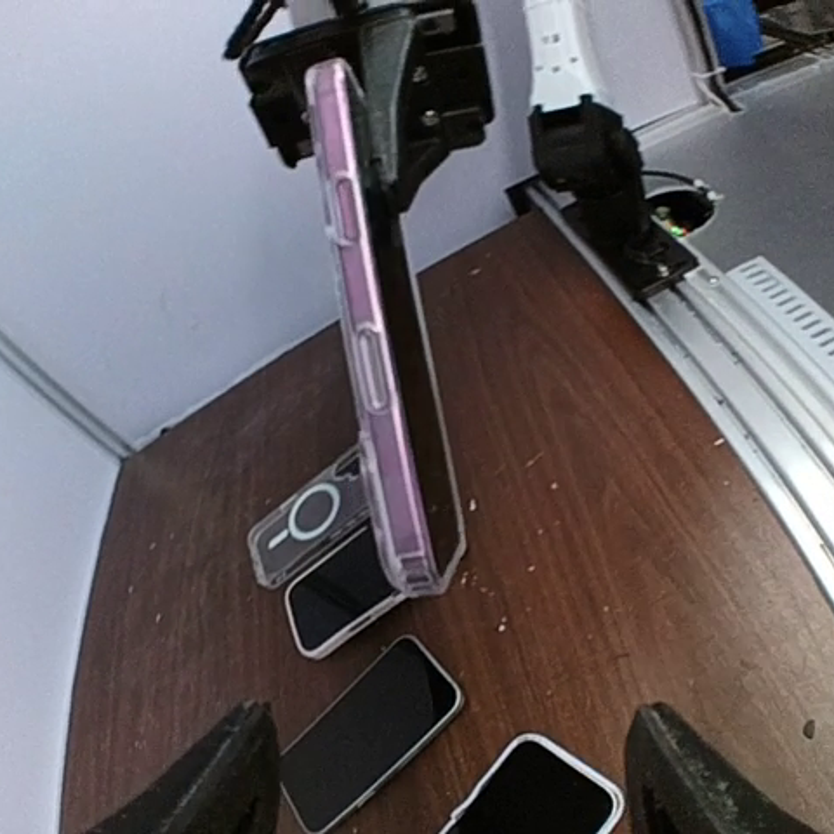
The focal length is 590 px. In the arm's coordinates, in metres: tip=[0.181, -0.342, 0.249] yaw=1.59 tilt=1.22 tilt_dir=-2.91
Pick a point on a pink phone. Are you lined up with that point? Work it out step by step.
Pink phone: pixel (403, 442)
Spot straight below the gripper: (676, 809)
Gap right in the image: about -0.010 m
Gap up in the image: about 0.069 m
Image right, in the arm's axes = (cos(yaw), sin(yaw)) = (cos(1.59), sin(1.59)) = (-0.019, 1.000)
Image up, in the arm's axes = (-sin(yaw), cos(yaw)) = (-1.000, -0.019)
Move = gap right * image right + gap up * image up = -0.010 * (-0.019, 1.000) + 0.069 * (-1.000, -0.019) = (-0.069, -0.011) m
New position = tip + move = (0.181, -0.342) + (-0.069, -0.011) = (0.112, -0.353) m
Distance to move = sqrt((-0.069)^2 + (-0.011)^2) = 0.070 m
Lined up (within 0.02 m)? 0.070 >= 0.02, so no
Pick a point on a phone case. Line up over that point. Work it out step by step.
Phone case: pixel (334, 94)
Spot straight below the gripper: (676, 809)
Gap right in the image: about 0.003 m
Gap up in the image: about 0.138 m
Image right, in the arm's axes = (cos(yaw), sin(yaw)) = (cos(1.59), sin(1.59)) = (-0.019, 1.000)
Image up, in the arm's axes = (-sin(yaw), cos(yaw)) = (-1.000, -0.019)
Move = gap right * image right + gap up * image up = 0.003 * (-0.019, 1.000) + 0.138 * (-1.000, -0.019) = (-0.138, 0.000) m
New position = tip + move = (0.181, -0.342) + (-0.138, 0.000) = (0.043, -0.342) m
Distance to move = sqrt((-0.138)^2 + 0.000^2) = 0.138 m
Lined up to begin with (within 0.02 m)? 0.138 >= 0.02, so no
